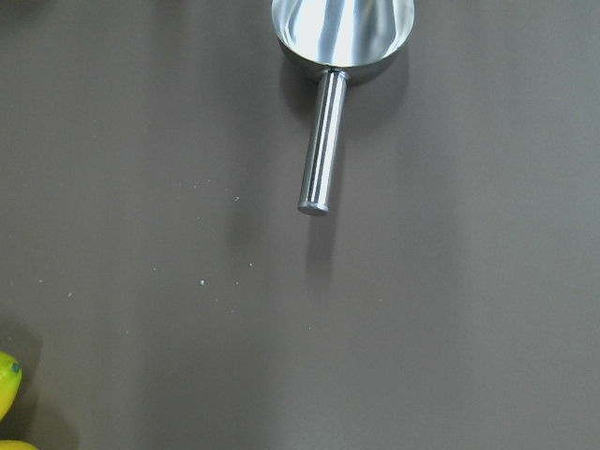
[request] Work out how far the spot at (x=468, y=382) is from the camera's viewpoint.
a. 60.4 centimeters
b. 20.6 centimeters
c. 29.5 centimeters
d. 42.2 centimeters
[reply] c
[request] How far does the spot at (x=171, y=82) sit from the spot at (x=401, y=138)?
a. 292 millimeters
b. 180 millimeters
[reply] b
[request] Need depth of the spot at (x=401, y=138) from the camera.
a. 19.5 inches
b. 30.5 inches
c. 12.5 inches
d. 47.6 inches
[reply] c
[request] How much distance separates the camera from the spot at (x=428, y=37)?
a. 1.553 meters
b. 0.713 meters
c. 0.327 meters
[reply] c
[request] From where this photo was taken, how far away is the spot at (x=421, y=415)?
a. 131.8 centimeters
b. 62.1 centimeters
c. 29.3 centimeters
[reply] c
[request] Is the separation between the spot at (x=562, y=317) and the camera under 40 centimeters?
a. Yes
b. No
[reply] a
